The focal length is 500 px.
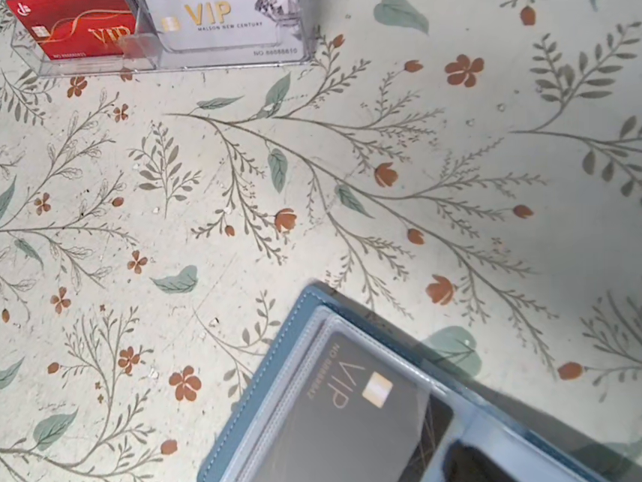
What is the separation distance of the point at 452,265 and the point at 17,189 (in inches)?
10.48

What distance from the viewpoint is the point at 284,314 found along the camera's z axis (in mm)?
257

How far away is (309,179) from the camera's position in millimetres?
268

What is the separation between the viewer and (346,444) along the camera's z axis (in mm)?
229

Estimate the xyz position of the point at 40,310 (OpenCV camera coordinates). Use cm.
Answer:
(-17.0, 4.1, 28.2)

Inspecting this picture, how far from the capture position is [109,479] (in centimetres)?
25.5

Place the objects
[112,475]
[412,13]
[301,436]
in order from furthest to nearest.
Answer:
1. [412,13]
2. [112,475]
3. [301,436]

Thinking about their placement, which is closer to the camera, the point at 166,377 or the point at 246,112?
the point at 166,377

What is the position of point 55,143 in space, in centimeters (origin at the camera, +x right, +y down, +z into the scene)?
(-17.7, -6.0, 30.4)

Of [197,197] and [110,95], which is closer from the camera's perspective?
[197,197]

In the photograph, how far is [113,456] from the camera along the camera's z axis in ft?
0.844

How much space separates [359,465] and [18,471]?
0.618ft

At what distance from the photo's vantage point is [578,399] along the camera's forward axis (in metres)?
0.232

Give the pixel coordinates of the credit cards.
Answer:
(344, 447)

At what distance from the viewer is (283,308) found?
258 millimetres

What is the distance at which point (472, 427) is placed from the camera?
224 mm

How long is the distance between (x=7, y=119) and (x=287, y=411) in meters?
0.267

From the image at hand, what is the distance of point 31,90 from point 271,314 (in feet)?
0.756
